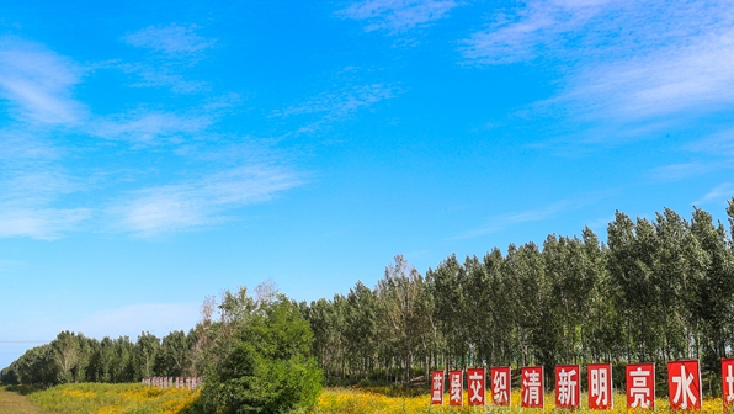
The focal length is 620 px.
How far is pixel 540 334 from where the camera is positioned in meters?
56.5

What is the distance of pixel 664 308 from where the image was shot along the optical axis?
45558 mm

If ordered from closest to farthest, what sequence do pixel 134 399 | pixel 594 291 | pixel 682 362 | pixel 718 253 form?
pixel 682 362, pixel 718 253, pixel 594 291, pixel 134 399

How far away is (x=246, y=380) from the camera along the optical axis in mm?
33650

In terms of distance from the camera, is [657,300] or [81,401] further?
[81,401]

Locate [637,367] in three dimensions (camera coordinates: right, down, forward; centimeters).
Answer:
(883, 526, 1972)

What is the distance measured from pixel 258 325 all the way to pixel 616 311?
33.4 metres

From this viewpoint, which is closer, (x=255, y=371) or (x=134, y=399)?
(x=255, y=371)

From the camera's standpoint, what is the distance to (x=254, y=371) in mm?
33867

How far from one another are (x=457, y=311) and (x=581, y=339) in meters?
13.0

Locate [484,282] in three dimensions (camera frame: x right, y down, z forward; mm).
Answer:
(11664, 7511, 60487)

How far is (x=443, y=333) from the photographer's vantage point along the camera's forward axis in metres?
68.4

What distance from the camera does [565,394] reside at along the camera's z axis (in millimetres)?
22773

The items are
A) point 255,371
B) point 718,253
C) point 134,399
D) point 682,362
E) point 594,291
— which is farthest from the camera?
point 134,399

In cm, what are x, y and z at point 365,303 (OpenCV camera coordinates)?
(-13, 1247, 7996)

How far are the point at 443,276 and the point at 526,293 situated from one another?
12.4 m

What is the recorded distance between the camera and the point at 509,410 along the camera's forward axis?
24.0 m

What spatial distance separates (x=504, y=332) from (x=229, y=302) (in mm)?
26293

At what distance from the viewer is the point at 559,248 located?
5661 cm

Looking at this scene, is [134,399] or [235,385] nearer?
[235,385]

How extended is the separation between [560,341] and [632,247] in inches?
492

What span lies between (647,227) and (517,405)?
2524cm

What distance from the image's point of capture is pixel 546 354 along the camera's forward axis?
58269mm
